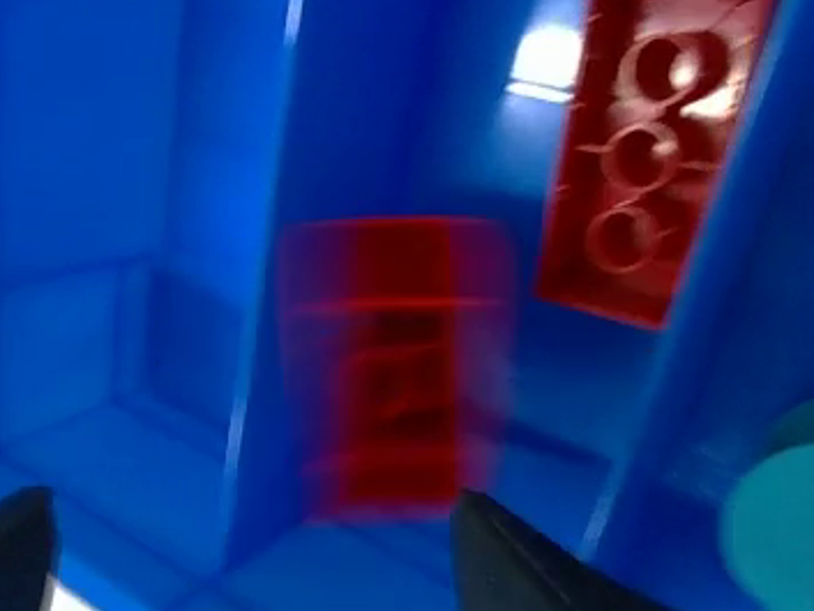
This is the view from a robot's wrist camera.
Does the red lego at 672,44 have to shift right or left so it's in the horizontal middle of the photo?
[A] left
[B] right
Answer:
[A]
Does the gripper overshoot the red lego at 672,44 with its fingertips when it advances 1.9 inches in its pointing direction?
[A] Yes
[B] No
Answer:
[B]
